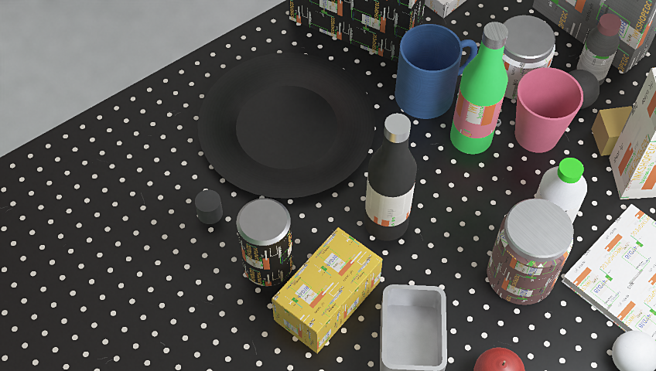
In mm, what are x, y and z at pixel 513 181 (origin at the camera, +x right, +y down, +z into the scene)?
(258, -6, 1351)

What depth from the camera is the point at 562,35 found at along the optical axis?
1488mm

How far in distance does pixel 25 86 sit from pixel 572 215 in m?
1.69

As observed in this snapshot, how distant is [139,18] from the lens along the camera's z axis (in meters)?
2.63

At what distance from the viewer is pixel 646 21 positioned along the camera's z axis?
1.35m

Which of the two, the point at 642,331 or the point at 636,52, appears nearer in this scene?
the point at 642,331

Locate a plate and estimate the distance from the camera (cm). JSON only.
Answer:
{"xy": [286, 125], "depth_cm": 139.3}

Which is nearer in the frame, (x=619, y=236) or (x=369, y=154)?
(x=619, y=236)

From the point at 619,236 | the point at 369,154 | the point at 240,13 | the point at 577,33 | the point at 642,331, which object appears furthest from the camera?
the point at 240,13

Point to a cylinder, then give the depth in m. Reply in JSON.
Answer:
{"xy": [209, 206], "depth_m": 1.288}

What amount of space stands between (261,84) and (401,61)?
0.22 m

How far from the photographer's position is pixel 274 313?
121.9cm

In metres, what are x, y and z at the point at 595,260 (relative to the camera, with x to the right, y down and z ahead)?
(0.350, 0.099, 1.269)

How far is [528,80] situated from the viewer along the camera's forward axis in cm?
133.5

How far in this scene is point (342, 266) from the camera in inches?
47.49

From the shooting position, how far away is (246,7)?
104.28 inches

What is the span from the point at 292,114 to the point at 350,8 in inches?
6.91

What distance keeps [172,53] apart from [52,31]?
1.102 ft

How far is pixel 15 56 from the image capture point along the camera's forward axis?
255.5 centimetres
